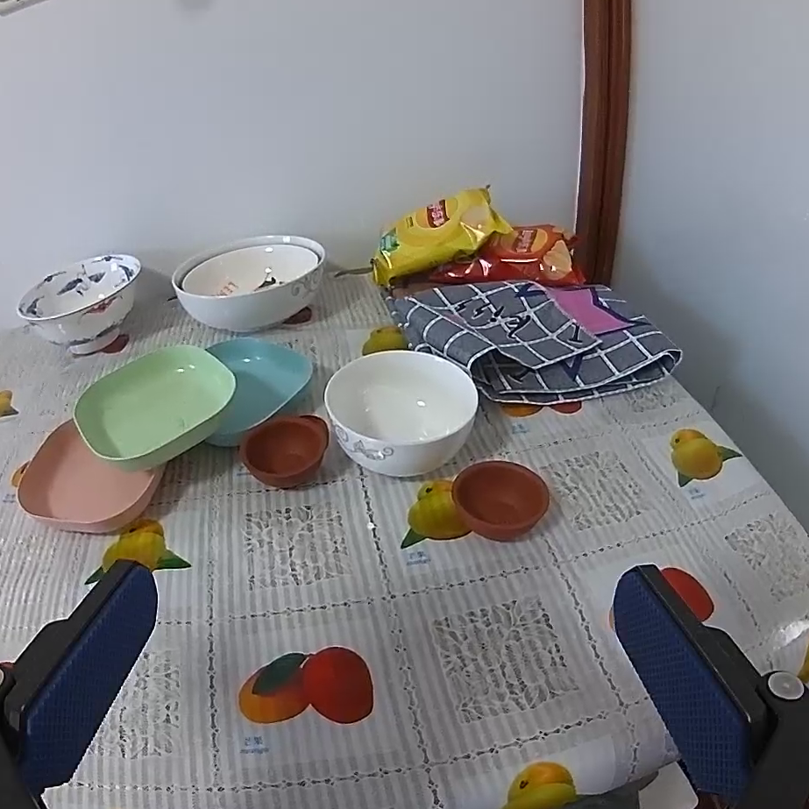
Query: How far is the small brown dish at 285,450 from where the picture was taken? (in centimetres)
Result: Roughly 45.1 centimetres from the viewpoint.
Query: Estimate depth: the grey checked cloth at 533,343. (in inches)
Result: Looks like 21.3 inches.
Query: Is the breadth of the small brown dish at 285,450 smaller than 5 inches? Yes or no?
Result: Yes
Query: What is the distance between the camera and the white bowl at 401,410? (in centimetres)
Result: About 47.5 centimetres from the camera.
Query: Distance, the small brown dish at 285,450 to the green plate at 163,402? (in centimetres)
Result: About 13.0 centimetres apart.
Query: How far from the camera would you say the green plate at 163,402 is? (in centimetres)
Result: 47.2 centimetres from the camera.
